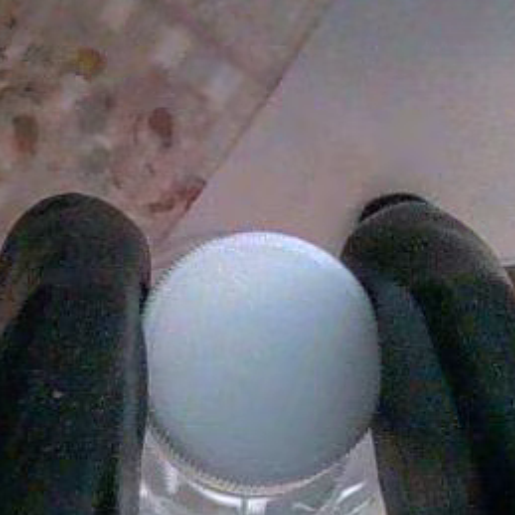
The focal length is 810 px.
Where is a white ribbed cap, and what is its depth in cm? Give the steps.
Location: (263, 372)
Opposite edges: (253, 232), (272, 484)
Apparent span = sqrt((272 - 253)^2 + (484 - 232)^2) = 253 px
Actual span ≈ 2.7 cm
Distance = focal length * actual span / apparent span = 810 * 2.7 / 253 = 8.6 cm
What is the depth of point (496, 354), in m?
0.068
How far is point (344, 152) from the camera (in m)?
0.651
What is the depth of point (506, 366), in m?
0.067
